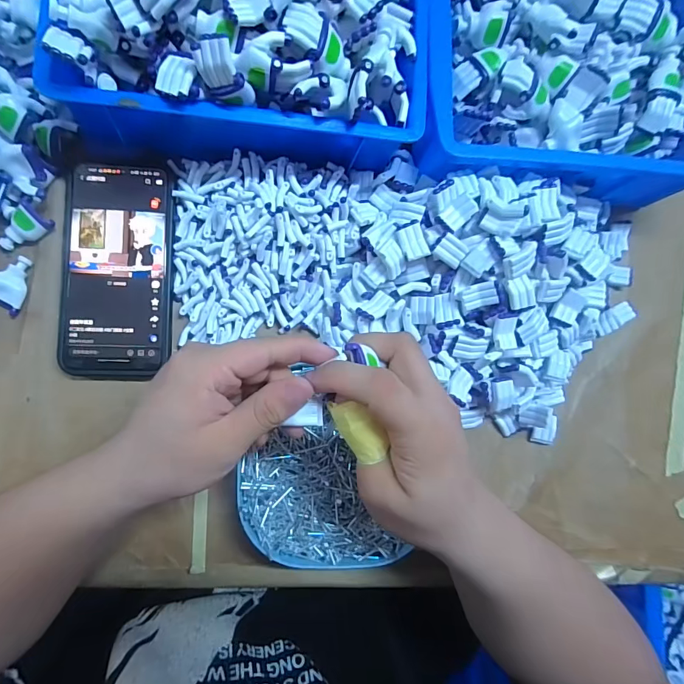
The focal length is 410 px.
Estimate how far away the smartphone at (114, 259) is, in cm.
30.8
